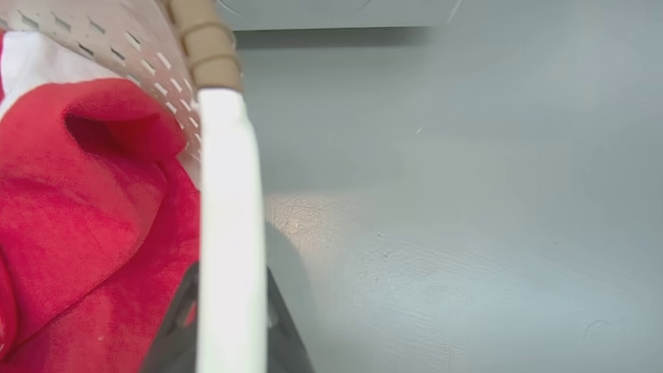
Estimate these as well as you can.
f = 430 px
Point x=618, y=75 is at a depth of 0.256 m.
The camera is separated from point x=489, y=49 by 0.258 m.
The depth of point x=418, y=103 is 0.246 m.
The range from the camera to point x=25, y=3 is 0.144 m.
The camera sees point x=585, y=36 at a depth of 0.262 m.
